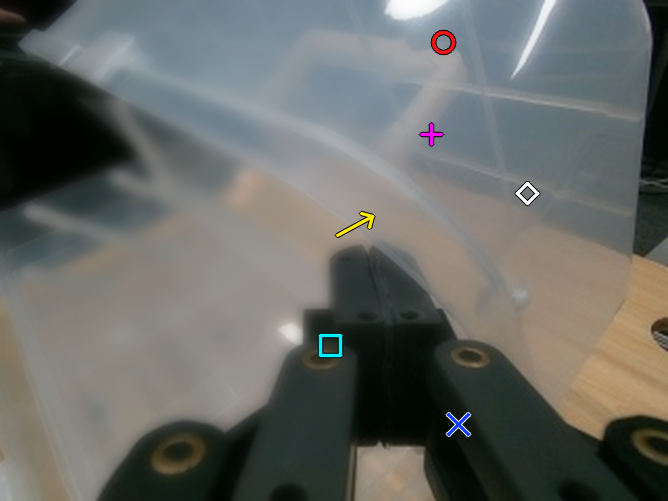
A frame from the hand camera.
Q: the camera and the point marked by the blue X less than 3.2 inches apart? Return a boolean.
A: true
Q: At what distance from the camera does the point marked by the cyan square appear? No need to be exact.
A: Around 3 inches.
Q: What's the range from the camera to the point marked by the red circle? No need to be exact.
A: 4 inches.
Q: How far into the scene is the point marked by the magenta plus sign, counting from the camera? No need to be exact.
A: 4 inches.
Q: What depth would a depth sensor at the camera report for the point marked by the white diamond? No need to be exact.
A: Close to 5 inches.
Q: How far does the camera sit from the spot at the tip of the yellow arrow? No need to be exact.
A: The depth is 3 inches.
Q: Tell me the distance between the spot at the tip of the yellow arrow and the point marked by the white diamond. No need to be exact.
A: About 2 inches apart.
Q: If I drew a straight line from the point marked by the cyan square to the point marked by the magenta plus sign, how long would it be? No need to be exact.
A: Roughly 2 inches in a straight line.
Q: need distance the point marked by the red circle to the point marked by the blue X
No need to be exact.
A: Looks like 3 inches.
